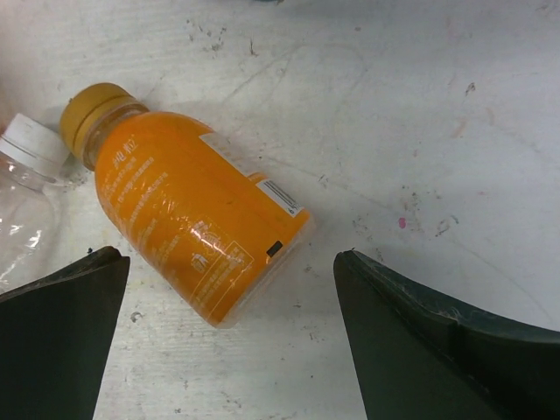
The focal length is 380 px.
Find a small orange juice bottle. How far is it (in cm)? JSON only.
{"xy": [207, 218], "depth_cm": 13.8}
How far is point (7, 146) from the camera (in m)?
0.18
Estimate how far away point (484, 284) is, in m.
0.19
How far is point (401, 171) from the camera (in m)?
0.19
